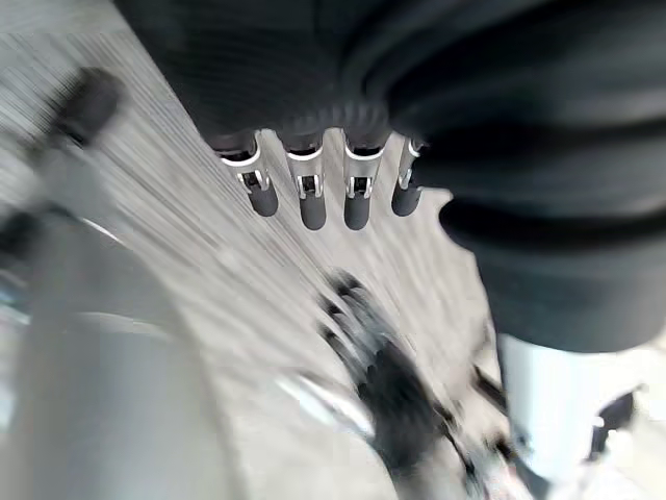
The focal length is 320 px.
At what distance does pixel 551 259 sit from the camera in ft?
0.277

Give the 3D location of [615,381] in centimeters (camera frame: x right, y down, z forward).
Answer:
(14.1, 5.8, 16.6)

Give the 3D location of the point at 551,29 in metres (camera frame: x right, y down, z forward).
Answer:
(0.030, -0.034, 0.047)

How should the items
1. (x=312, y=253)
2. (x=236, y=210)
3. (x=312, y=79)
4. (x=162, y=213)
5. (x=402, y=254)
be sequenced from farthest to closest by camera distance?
(x=402, y=254)
(x=312, y=253)
(x=236, y=210)
(x=162, y=213)
(x=312, y=79)

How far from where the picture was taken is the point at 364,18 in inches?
2.53

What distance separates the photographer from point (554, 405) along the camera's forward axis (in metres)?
0.166

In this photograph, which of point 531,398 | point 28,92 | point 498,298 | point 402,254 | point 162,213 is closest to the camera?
point 498,298

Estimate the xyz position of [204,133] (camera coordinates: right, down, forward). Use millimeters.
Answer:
(-50, -49, 120)

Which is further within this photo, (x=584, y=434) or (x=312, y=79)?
(x=584, y=434)

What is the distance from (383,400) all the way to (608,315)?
154 mm

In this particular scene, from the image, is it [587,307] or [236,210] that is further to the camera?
[236,210]

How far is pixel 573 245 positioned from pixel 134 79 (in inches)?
24.97

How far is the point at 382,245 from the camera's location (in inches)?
38.28

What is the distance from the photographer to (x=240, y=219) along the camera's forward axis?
27.75 inches

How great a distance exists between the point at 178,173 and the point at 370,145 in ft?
1.820

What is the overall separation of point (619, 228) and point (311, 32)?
0.262 feet

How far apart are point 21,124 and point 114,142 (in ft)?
0.368

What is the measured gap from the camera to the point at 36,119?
1.512 feet

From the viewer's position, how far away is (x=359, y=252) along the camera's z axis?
0.933 metres

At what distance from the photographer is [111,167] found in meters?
0.534

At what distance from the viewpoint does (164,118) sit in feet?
1.799

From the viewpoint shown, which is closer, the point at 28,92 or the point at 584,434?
the point at 584,434

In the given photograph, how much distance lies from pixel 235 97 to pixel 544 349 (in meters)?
0.148
